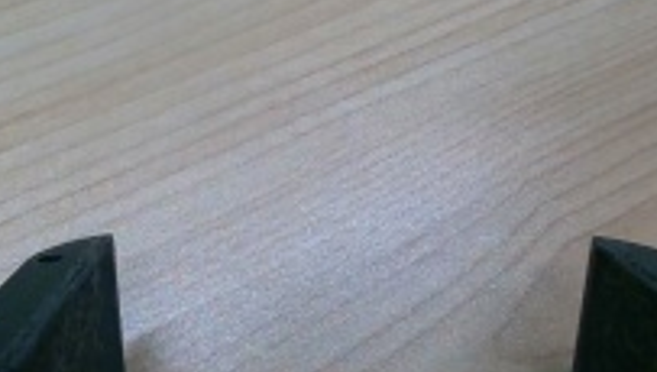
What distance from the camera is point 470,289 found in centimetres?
11.5

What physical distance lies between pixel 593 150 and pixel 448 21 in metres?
0.040

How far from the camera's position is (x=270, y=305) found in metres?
0.112

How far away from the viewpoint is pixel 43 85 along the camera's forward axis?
0.134 meters

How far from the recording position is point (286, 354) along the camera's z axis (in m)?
0.107

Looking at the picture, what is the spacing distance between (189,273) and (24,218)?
0.031 meters

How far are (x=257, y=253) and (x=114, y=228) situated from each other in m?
0.025

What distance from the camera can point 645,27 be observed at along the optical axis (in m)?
0.151

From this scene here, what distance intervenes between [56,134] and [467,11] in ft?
0.283

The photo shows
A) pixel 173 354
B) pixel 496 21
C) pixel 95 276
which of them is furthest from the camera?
pixel 496 21

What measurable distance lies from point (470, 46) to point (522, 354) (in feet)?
0.212

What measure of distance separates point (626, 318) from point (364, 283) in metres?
0.043

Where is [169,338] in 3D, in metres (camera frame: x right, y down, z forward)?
(-0.025, 0.024, 0.107)

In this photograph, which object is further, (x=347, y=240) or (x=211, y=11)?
(x=211, y=11)

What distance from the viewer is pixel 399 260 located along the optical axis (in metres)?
0.118

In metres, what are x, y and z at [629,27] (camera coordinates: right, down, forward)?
(0.061, -0.032, 0.151)

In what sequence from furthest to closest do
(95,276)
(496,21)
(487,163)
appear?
(496,21)
(487,163)
(95,276)

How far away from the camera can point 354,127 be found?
0.435 feet

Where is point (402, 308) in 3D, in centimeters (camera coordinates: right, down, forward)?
(1.2, 2.0, 11.3)

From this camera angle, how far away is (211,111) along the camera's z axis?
0.133 meters

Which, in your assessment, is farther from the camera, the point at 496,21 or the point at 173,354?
the point at 496,21

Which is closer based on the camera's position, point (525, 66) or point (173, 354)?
point (173, 354)

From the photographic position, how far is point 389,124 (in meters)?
0.133
